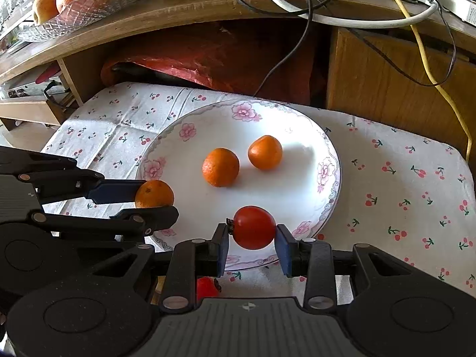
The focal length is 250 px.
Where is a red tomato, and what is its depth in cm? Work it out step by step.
Position in the image: (253, 232)
Edges: (253, 249), (254, 206)
Size in pixels = √((254 - 253)² + (249 - 206)²) = 43 px
Real size ≈ 2.6 cm
Depth = focal length · real size / size in pixels = 250 · 2.6 / 43 = 15.1 cm
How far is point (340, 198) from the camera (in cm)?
21.8
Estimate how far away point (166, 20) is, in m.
0.217
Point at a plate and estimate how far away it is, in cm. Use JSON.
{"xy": [299, 193], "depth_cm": 21.7}
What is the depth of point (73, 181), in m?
0.139
